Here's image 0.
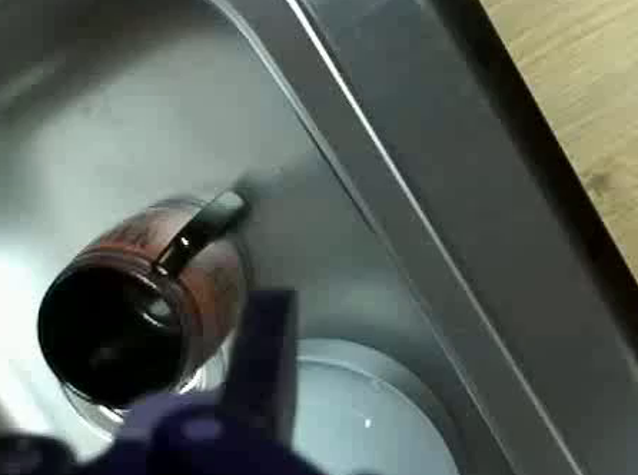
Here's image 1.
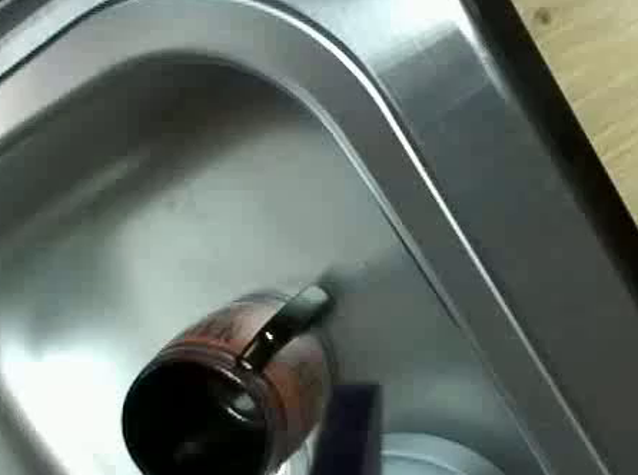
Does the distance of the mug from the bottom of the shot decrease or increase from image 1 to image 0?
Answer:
Increase
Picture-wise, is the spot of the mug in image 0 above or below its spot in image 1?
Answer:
Above
